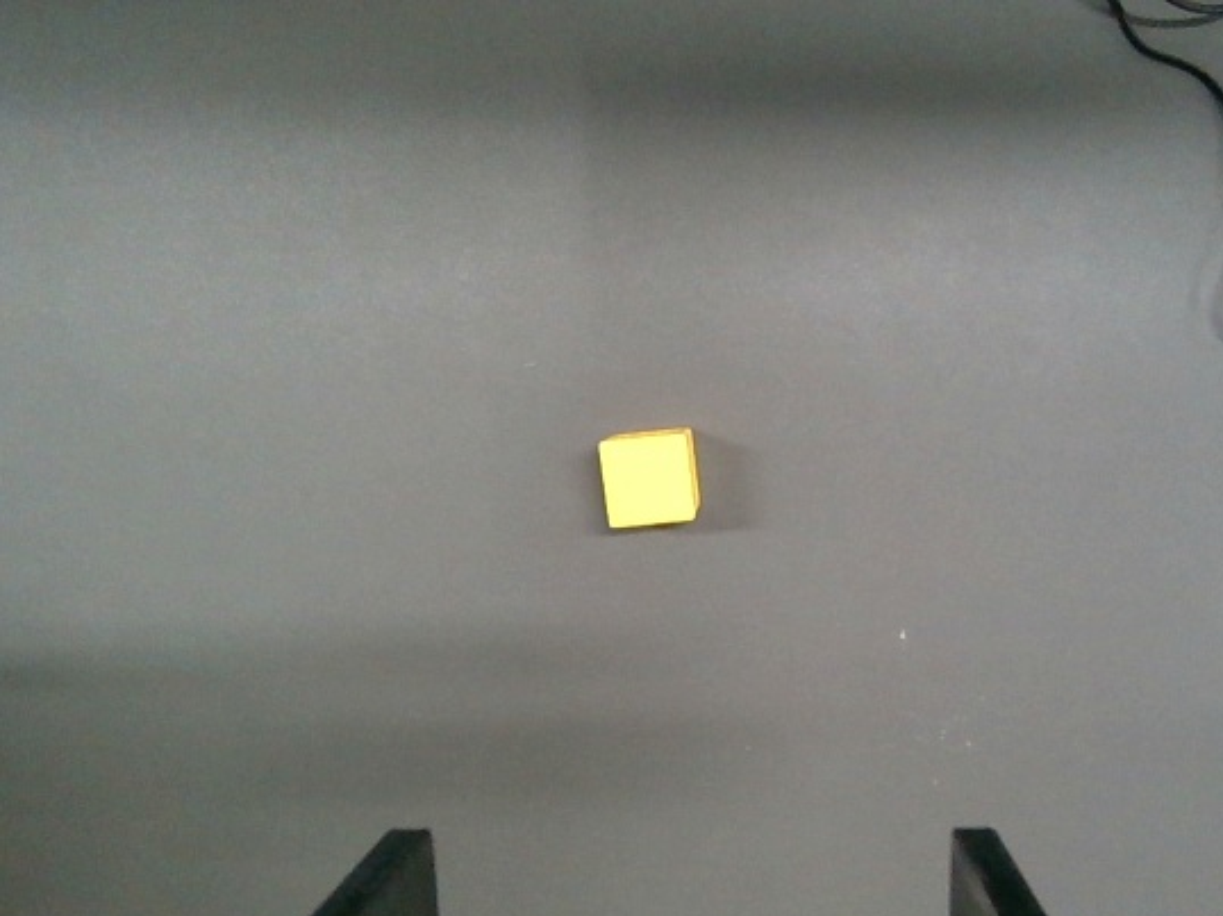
the block at column 649, row 467 how wide

54 millimeters

